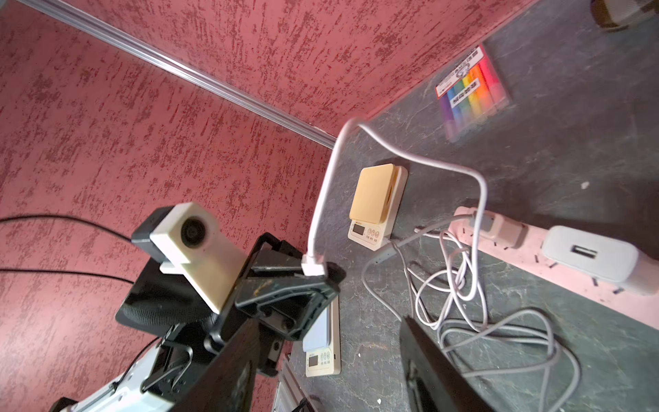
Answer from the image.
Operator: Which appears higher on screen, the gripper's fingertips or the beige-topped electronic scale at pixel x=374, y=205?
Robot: The beige-topped electronic scale at pixel x=374, y=205
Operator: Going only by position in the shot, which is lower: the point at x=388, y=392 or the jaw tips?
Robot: The point at x=388, y=392
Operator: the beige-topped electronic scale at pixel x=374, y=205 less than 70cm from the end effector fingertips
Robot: Yes
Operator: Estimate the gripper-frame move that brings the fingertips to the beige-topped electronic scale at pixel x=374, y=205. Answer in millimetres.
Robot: right by 102, down by 140 and forward by 380
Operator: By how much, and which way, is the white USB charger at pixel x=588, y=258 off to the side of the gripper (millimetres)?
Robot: right by 185
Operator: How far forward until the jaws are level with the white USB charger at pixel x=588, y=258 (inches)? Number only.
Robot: 2.7
